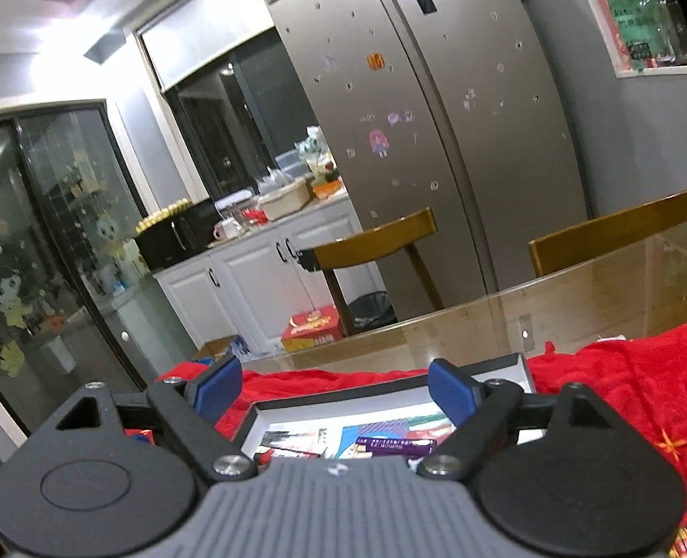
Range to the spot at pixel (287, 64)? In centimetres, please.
189.4 centimetres.
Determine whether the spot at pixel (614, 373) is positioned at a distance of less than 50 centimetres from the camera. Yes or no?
Yes.
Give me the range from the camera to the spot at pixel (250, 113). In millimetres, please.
2082 millimetres.
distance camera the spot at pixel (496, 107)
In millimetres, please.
1143 millimetres.
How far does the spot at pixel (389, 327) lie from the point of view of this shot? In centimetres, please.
59.2 centimetres.
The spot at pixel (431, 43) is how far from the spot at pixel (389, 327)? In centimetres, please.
107.9 centimetres.
